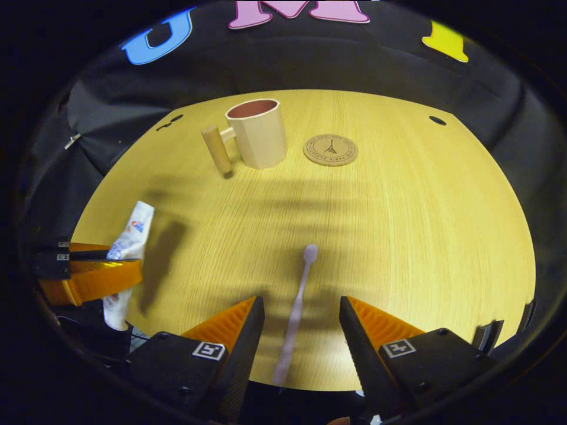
Q1. Looking at this photo, what's the depth of the round coaster at (x=330, y=149), in m?
A1. 0.293 m, roughly.

Q2. Need depth of the beige cup at (x=257, y=133) from the camera. In m, please.
A2. Roughly 0.235 m from the viewpoint.

Q3. whats closer to the camera the point at (x=436, y=288) or the point at (x=289, y=189)
A3. The point at (x=436, y=288) is nearer the lens.

Q4. camera distance: the point at (x=324, y=160) less than the pale pink toothbrush at (x=296, y=306)? Write 1 for yes and 0 for no.
A4. 0

Q5. So how far away from us is the point at (x=453, y=224) in this picture, in m?
A5. I'd say 0.185 m.

